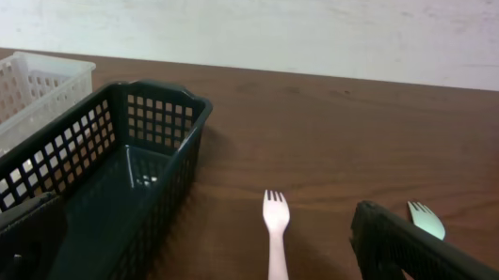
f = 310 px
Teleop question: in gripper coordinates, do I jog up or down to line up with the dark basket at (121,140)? down
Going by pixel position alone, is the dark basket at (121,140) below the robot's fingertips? no
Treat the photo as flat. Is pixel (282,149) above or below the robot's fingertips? above
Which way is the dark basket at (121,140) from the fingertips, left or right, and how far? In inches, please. left 4.1 in
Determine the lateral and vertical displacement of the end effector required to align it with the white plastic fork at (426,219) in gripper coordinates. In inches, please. right 8.4 in and down 5.8 in
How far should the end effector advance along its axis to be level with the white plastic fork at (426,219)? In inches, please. around 6.0 in
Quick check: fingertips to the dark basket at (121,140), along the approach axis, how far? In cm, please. around 25.0 cm
